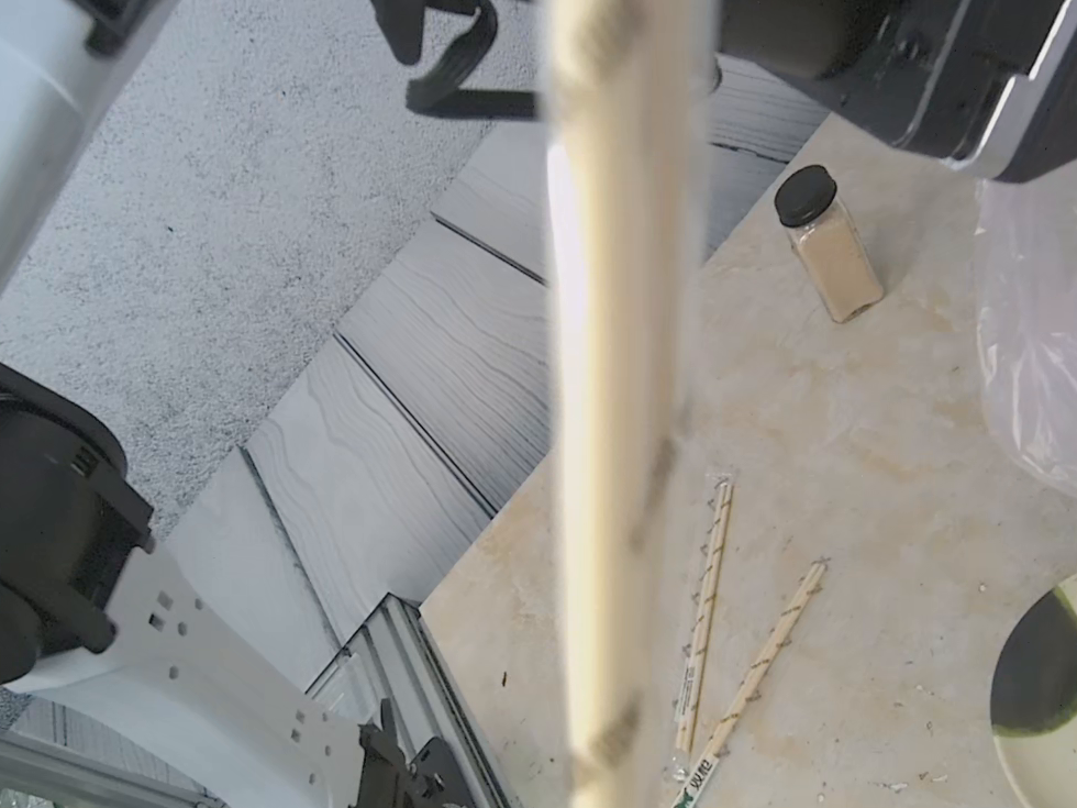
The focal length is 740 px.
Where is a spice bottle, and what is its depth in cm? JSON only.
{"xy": [810, 213], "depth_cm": 51.2}
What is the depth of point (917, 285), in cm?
55.0
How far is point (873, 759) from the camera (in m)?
0.398
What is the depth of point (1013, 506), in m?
0.422
